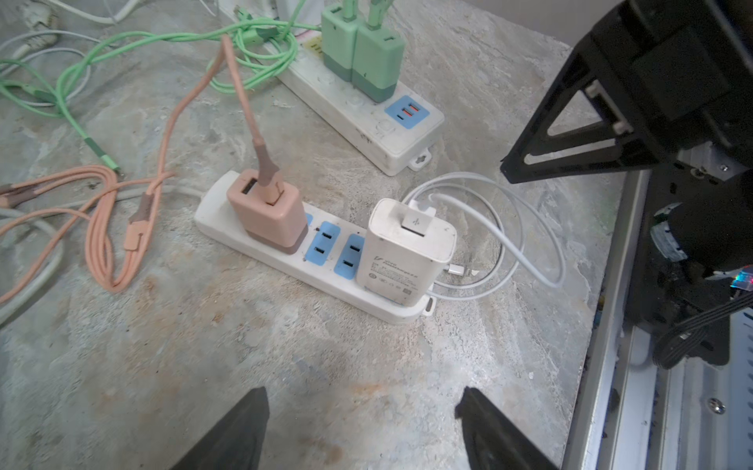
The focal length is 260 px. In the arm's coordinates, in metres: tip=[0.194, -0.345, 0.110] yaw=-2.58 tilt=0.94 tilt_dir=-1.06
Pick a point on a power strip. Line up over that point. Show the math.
Power strip: at (322, 263)
Spot straight below the gripper: (356, 392)
Error right in the image: about -0.026 m
Error up in the image: about 0.078 m
Image right, in the arm's axes = (cos(yaw), sin(yaw)) = (cos(-2.58), sin(-2.58)) = (-0.846, -0.533)
Image up, in the arm's axes = (-sin(yaw), cos(yaw)) = (0.533, -0.846)
Move = error right * image right + error up * image up = -0.026 * (-0.846, -0.533) + 0.078 * (0.533, -0.846) = (0.064, -0.052) m
Target = tip + move = (0.194, -0.345) + (0.064, -0.052) = (0.258, -0.397) m
Length of the move = sqrt(0.064^2 + (-0.052)^2) = 0.082 m
Lined up to begin with (within 0.02 m)? 0.082 >= 0.02, so no
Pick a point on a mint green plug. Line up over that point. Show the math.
Mint green plug: at (338, 26)
Spot straight below the gripper: (356, 392)
Error right in the image: about -0.022 m
Error up in the image: about 0.274 m
Image right, in the arm's axes = (cos(yaw), sin(yaw)) = (cos(-2.58), sin(-2.58)) = (-0.846, -0.533)
Image up, in the arm's axes = (-sin(yaw), cos(yaw)) = (0.533, -0.846)
Move = error right * image right + error up * image up = -0.022 * (-0.846, -0.533) + 0.274 * (0.533, -0.846) = (0.165, -0.220) m
Target = tip + move = (0.194, -0.345) + (0.165, -0.220) = (0.359, -0.565) m
Length of the move = sqrt(0.165^2 + (-0.220)^2) = 0.275 m
Lined up to begin with (within 0.02 m)? 0.275 >= 0.02, so no
